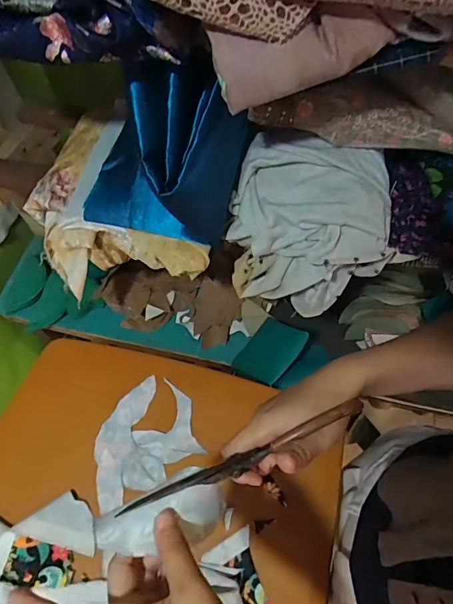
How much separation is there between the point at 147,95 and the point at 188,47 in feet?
0.298

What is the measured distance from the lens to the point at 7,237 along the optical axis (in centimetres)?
90.6

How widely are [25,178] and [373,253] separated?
56.5 centimetres

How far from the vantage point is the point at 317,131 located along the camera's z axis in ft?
1.539

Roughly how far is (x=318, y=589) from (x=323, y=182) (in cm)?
45.7

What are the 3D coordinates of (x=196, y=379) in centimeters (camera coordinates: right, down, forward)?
(-4.5, 11.5, 62.3)

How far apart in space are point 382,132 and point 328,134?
0.184ft

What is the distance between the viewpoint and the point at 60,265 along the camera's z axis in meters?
0.588

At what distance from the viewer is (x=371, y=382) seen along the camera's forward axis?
33.8 centimetres

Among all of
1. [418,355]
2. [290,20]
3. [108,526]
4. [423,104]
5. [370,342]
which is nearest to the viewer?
[108,526]

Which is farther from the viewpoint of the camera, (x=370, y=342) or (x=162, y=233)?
(x=370, y=342)

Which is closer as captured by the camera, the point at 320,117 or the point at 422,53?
the point at 422,53

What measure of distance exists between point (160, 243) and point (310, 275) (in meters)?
0.189

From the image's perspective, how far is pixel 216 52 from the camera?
0.332 meters

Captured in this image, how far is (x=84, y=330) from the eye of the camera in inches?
31.37

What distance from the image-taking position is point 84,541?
0.516m

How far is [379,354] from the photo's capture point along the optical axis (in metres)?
0.355

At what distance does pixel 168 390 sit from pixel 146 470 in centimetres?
11.1

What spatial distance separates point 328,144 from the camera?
0.474 m

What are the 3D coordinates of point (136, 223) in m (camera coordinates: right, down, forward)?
(-0.110, -0.097, 0.519)

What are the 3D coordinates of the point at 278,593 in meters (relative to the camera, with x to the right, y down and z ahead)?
(0.059, 0.327, 0.473)

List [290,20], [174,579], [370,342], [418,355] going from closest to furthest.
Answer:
1. [174,579]
2. [290,20]
3. [418,355]
4. [370,342]

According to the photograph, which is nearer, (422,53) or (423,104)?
(422,53)
